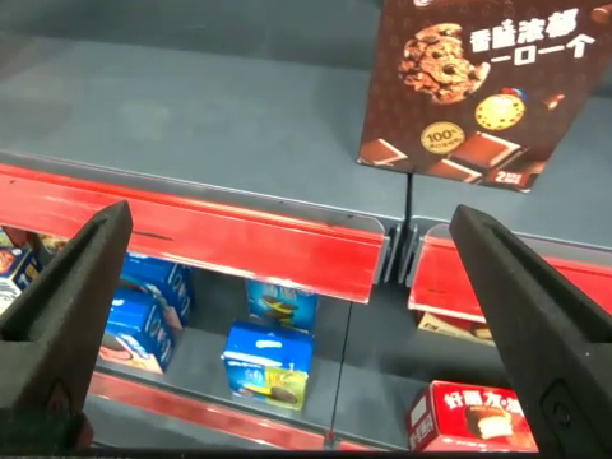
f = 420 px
Operator: The cookie box seen at (268,352) width? (Unit: cm) Leave out the unit.
Robot: 10.1
Operator: Distance of the cookie box seen at (268,352) from the lens? (Unit: cm) Leave out the unit.
Robot: 47.7
Operator: Work out how far the brown box seen at (491,65) is from the camera's viewpoint. (Unit: cm) Leave out the unit.
Robot: 17.2
